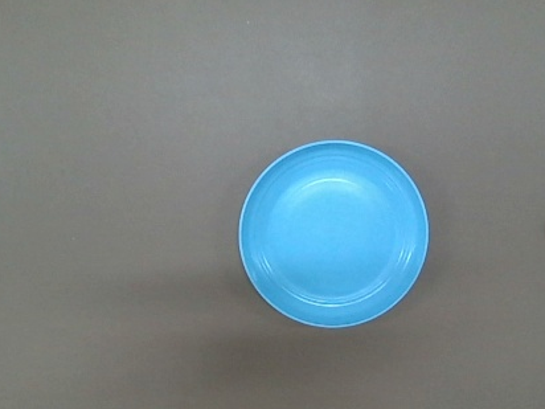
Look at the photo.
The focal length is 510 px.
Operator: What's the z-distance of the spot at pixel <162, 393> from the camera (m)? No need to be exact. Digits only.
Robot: 0.57
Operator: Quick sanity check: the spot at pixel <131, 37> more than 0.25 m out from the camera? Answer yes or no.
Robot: Yes.
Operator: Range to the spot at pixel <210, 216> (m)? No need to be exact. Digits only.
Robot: 0.56
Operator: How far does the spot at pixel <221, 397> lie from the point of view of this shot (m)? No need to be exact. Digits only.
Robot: 0.57
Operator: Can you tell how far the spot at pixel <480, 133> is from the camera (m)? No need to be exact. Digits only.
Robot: 0.54
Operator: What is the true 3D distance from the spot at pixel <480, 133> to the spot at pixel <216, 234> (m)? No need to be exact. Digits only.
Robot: 0.30
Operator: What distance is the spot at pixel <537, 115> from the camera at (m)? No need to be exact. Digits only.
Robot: 0.54
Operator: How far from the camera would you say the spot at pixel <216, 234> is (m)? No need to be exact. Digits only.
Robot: 0.56
